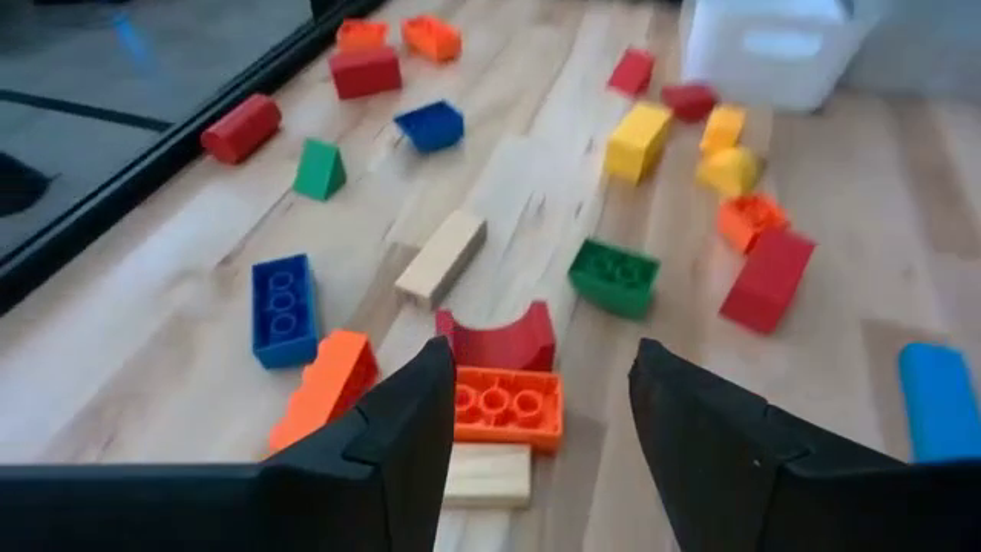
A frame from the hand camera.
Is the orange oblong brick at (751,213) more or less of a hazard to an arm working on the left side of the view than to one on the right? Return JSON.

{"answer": "less"}

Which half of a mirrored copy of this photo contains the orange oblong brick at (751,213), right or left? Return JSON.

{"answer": "left"}

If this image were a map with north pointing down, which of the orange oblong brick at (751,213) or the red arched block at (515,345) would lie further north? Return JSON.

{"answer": "the red arched block"}

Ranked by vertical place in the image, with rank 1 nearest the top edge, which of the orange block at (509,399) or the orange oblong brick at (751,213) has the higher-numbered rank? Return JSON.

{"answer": "the orange block"}

